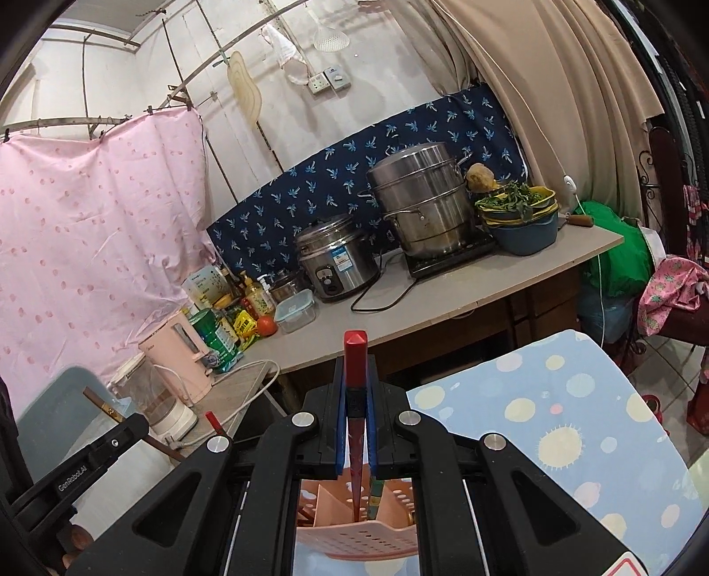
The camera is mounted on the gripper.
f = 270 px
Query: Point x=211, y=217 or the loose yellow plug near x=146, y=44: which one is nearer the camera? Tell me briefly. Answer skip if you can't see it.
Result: skip
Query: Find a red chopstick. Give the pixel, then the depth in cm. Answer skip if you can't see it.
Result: x=355, y=350, 9.3 cm
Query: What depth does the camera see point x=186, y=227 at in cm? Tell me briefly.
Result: Point x=186, y=227 sits about 101.3 cm away.
